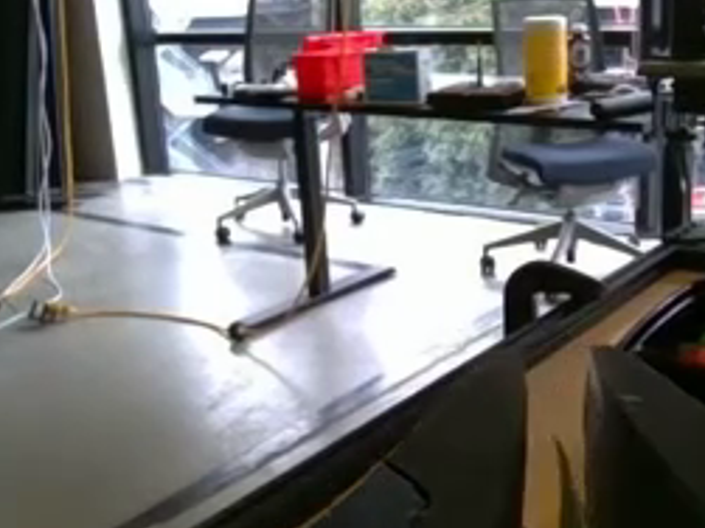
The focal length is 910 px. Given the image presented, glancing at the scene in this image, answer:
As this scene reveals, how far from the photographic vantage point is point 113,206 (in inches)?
183.43

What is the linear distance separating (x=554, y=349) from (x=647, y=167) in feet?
7.52

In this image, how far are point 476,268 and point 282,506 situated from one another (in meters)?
2.92

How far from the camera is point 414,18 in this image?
12.346 feet

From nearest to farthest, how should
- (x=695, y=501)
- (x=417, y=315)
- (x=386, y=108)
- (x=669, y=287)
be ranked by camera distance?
(x=695, y=501)
(x=669, y=287)
(x=386, y=108)
(x=417, y=315)

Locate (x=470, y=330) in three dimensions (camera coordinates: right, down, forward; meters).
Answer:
(0.368, 0.201, 2.779)

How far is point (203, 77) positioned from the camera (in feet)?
15.13

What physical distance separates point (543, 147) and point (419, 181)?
0.97 m

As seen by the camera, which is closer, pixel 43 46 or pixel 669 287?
pixel 669 287

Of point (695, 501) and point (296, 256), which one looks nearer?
point (695, 501)

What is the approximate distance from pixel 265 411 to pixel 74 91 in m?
2.91

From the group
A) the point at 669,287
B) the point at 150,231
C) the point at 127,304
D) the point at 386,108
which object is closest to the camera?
the point at 669,287

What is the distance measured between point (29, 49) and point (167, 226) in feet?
3.58

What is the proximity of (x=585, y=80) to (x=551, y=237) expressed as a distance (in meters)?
1.08

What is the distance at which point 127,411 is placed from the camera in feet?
8.04

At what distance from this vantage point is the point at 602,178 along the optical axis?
9.341ft

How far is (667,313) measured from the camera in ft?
1.86

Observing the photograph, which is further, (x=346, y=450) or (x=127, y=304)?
(x=127, y=304)

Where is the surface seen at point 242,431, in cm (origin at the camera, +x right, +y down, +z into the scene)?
(-25.7, 40.5, 228.2)

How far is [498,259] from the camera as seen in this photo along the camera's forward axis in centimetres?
339.1

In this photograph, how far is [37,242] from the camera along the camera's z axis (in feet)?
13.54

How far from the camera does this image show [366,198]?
409.7cm

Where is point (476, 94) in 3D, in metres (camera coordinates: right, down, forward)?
(0.316, -0.431, 2.273)
